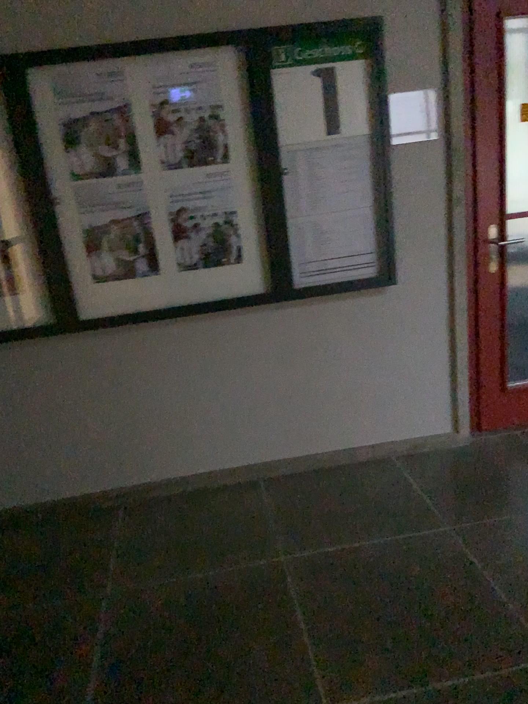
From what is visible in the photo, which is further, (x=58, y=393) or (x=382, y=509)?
(x=58, y=393)

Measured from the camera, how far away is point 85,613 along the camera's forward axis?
2.07m

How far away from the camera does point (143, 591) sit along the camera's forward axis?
216 centimetres

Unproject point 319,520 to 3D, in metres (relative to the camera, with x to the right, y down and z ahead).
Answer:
(0.24, 0.75, 2.48)

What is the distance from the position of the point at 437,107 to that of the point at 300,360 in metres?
1.29

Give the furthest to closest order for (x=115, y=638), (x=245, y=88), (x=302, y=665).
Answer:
(x=245, y=88) > (x=115, y=638) > (x=302, y=665)

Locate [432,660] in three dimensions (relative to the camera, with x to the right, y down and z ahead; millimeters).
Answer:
(499, 932, 1721)

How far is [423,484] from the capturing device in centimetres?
265

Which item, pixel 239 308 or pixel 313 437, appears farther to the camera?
pixel 313 437

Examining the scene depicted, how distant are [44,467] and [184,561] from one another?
0.90 m

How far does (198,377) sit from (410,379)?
1053 millimetres

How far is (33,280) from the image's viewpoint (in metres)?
2.51

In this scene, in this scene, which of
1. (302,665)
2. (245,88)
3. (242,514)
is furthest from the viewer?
(242,514)

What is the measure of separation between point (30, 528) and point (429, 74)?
2.69 meters

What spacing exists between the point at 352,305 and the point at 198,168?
946 mm

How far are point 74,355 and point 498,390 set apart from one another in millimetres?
2146

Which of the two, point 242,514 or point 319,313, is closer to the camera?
point 242,514

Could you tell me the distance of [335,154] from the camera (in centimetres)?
258

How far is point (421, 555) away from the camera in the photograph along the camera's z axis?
2178 millimetres

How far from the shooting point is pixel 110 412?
8.99 feet

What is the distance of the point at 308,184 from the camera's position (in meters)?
2.60

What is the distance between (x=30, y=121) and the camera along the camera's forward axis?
7.72 feet

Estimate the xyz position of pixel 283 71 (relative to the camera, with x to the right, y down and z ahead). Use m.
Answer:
(0.09, -1.15, 2.45)
